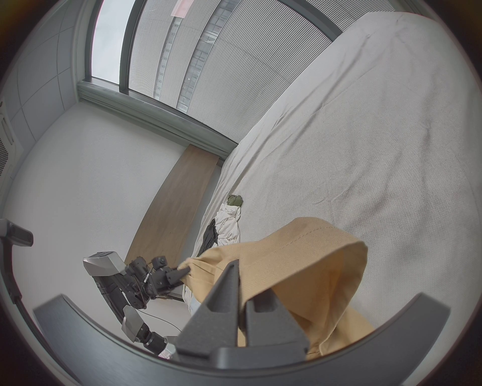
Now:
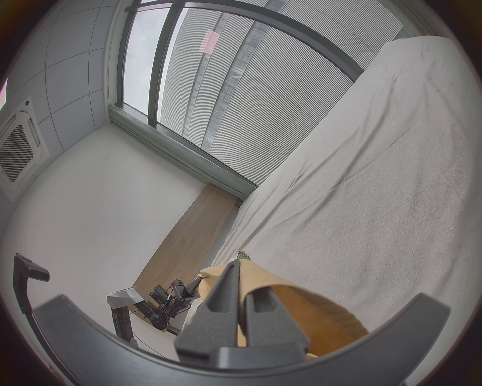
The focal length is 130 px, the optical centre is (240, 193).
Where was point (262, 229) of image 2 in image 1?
[249, 169]
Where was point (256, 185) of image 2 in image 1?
[237, 143]
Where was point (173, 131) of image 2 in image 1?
[146, 96]
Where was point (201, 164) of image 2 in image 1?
[179, 125]
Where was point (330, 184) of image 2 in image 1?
[311, 112]
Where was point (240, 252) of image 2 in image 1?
[230, 196]
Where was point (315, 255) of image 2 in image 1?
[306, 162]
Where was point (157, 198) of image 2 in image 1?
[137, 165]
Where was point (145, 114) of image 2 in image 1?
[116, 83]
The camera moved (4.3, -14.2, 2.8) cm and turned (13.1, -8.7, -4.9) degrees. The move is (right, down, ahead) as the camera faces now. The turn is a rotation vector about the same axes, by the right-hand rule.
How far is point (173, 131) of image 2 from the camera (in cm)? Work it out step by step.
In image 1: (146, 96)
Lens distortion: too large to triangulate
Depth ≈ 145.2 cm
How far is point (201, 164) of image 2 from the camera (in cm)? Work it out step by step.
In image 1: (179, 125)
Lens distortion: too large to triangulate
Depth ≈ 136.7 cm
